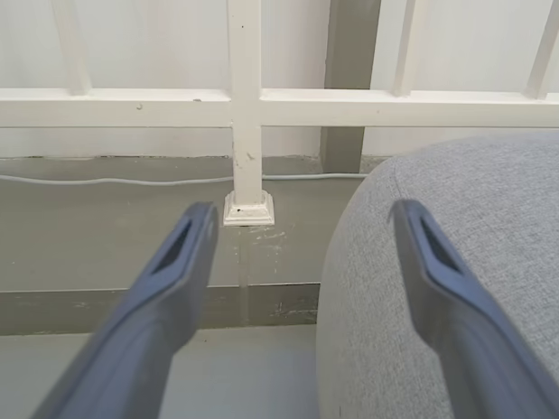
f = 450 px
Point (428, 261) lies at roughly 9.0 centimeters from the camera.
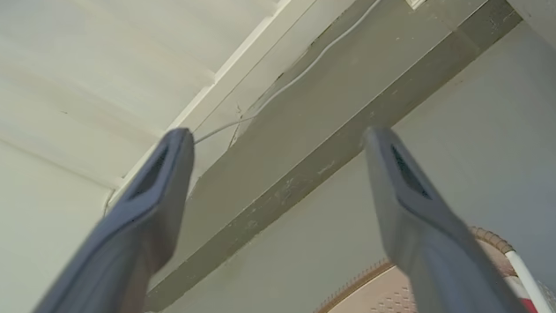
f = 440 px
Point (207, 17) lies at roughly 102.3 centimeters from the camera.
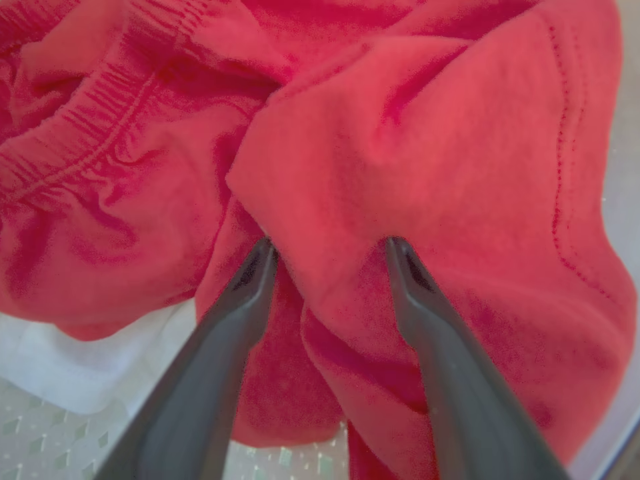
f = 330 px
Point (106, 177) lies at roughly 10.7 centimeters from the camera.
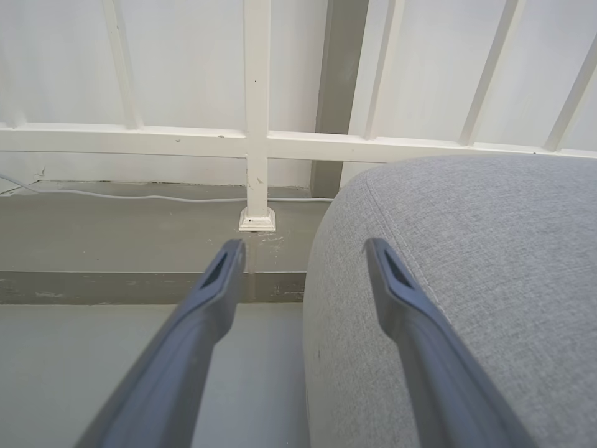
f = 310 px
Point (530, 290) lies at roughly 13.6 centimeters from the camera.
